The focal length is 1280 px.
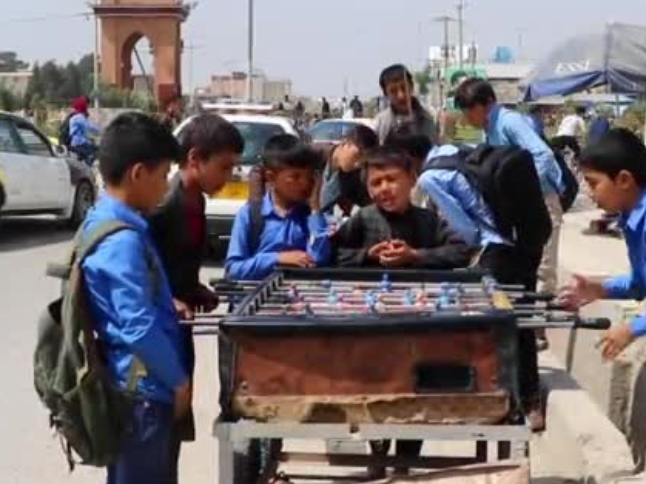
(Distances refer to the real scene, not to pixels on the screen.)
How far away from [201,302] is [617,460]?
7.23 ft

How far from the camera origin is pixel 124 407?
3.71 metres

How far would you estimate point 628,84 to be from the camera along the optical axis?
1856 cm

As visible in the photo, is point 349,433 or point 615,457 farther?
point 615,457

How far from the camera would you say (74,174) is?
57.0 ft

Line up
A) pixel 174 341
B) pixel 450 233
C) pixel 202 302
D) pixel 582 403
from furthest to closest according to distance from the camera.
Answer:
1. pixel 582 403
2. pixel 450 233
3. pixel 202 302
4. pixel 174 341

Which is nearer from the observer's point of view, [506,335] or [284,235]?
[506,335]

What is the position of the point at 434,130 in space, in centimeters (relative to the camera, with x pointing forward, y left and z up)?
(920, -80, 80)

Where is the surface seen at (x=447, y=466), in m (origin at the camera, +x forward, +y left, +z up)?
(4.80, -0.47, -0.84)

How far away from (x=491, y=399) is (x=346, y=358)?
447 millimetres

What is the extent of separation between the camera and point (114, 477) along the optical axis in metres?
3.85

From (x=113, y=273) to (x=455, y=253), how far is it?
7.09ft

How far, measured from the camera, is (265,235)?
207 inches

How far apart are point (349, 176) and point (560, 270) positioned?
13.8 ft

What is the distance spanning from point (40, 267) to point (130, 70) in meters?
65.6

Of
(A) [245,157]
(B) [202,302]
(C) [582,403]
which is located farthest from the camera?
(A) [245,157]

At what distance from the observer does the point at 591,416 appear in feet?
21.1

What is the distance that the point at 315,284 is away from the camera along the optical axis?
194 inches

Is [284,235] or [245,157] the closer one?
[284,235]

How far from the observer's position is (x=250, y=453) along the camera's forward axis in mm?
4947

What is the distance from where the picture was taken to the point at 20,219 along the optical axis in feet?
60.5

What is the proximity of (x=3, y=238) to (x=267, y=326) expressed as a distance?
12914mm

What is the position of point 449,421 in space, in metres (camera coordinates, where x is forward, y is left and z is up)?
(3.83, -0.38, -0.54)
